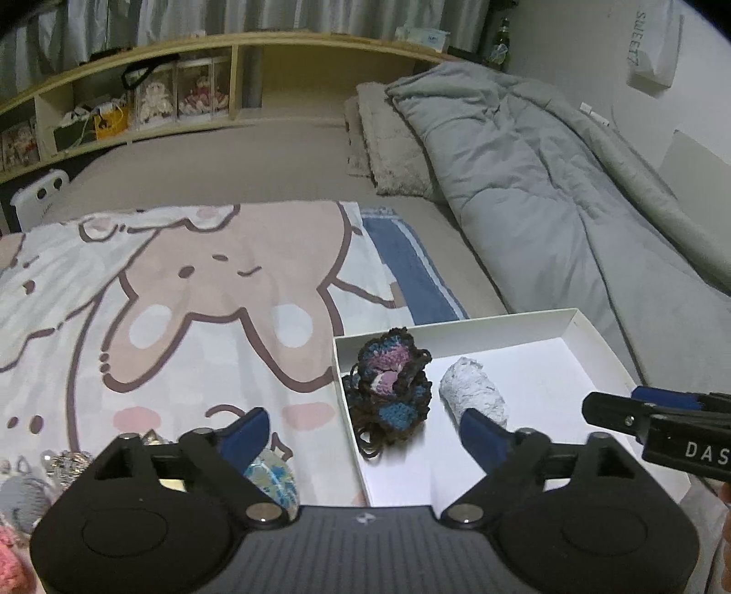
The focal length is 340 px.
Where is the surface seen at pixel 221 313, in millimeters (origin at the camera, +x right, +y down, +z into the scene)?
(-157, -23, 351)

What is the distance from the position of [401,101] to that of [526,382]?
0.64 meters

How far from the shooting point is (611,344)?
0.34 m

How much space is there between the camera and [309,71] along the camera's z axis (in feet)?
3.02

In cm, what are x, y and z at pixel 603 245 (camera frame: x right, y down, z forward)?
(33.7, -12.5, 38.3)

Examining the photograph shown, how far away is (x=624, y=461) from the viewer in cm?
7.1

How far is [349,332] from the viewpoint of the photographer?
1.176 feet

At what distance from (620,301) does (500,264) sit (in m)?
0.19

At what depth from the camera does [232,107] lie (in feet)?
2.56

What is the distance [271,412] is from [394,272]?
0.24 meters

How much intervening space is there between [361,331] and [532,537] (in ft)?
1.03

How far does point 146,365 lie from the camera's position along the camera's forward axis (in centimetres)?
28.9

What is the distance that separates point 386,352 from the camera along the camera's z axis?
0.27 metres

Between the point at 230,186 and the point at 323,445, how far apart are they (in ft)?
1.77

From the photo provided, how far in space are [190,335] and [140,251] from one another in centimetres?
19.5

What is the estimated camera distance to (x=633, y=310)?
0.32m

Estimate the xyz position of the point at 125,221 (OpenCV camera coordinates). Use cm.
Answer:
(-39.0, -18.3, 43.3)

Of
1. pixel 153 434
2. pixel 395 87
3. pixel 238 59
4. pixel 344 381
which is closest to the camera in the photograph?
pixel 153 434

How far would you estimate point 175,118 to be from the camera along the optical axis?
78.8cm

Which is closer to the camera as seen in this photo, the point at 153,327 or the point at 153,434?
the point at 153,434

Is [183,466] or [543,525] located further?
[183,466]

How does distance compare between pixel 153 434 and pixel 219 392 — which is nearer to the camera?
pixel 153 434

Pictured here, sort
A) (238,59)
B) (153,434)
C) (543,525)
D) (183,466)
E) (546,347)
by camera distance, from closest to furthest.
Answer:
(543,525) → (183,466) → (153,434) → (546,347) → (238,59)
